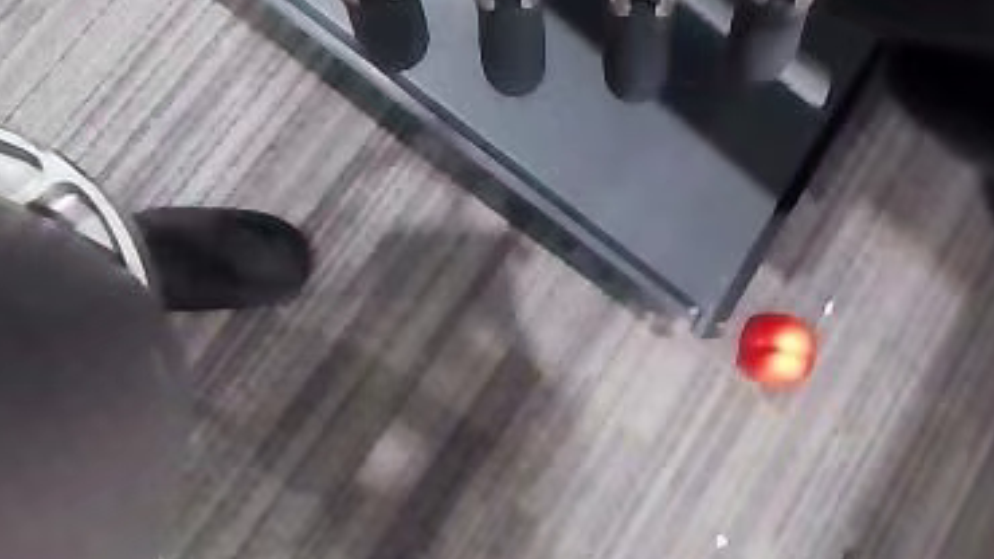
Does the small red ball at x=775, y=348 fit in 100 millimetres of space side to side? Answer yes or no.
Yes
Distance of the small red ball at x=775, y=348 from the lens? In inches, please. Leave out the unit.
24.7
